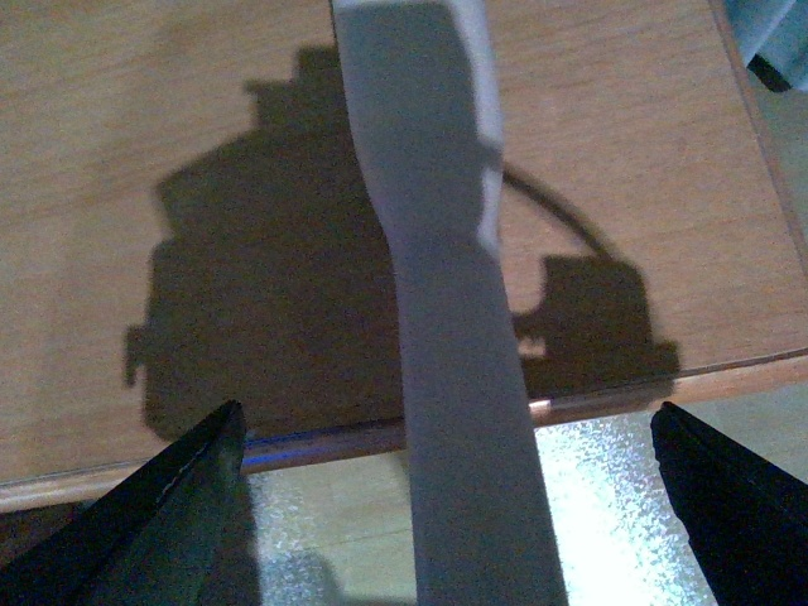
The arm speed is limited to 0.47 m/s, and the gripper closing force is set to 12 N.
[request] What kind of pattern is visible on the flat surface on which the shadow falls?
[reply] Wood grain
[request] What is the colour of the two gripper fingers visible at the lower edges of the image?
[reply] Black
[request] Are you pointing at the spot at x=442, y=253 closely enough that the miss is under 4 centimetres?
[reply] yes
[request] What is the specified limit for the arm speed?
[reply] 0.47 m/s
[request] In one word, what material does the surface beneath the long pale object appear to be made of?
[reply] Wood
